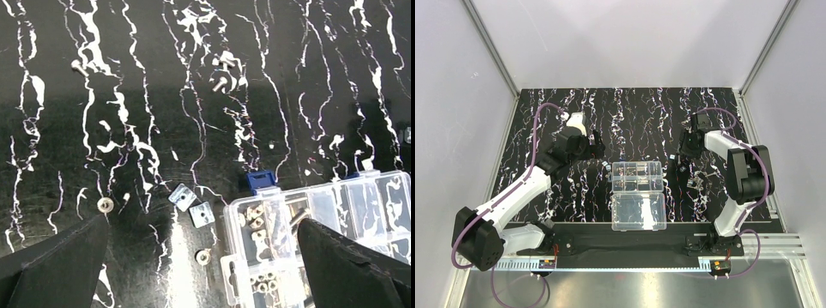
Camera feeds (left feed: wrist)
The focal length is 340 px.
I'd like the distance from the camera to the cells at pixel x=262, y=232.
Answer: 33.3 cm.
Which way should the end effector shift to line up with the cells at pixel x=262, y=232, left or right?
Answer: Right.
